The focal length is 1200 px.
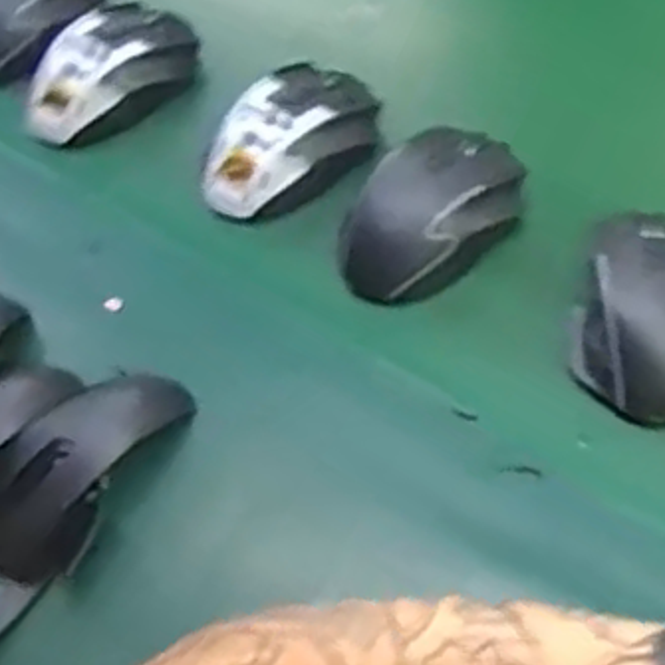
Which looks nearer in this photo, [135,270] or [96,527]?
[96,527]

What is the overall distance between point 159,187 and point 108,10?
5.02 inches

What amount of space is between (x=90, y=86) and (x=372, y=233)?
8.56 inches

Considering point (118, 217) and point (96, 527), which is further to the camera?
point (118, 217)

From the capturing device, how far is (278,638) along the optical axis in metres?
0.407

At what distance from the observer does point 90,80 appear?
0.717 m

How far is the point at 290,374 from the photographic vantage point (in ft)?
2.117

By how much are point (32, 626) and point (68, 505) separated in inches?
2.12

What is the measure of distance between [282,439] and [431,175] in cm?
15.9

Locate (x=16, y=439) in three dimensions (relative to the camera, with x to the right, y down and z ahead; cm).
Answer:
(-15.0, 5.0, 58.0)

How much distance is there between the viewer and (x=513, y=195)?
0.658 m

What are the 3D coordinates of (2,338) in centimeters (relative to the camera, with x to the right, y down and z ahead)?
(-17.0, 0.2, 62.9)

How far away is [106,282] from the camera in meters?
0.693

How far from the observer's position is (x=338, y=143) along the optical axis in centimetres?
68.6

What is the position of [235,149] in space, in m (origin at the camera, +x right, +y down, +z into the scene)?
(-0.055, -0.104, 0.677)

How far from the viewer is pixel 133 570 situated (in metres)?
0.556

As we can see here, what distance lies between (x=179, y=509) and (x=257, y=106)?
233 millimetres

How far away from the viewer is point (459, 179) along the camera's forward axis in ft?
2.068

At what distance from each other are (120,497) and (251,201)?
192mm

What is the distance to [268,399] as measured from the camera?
0.638 m
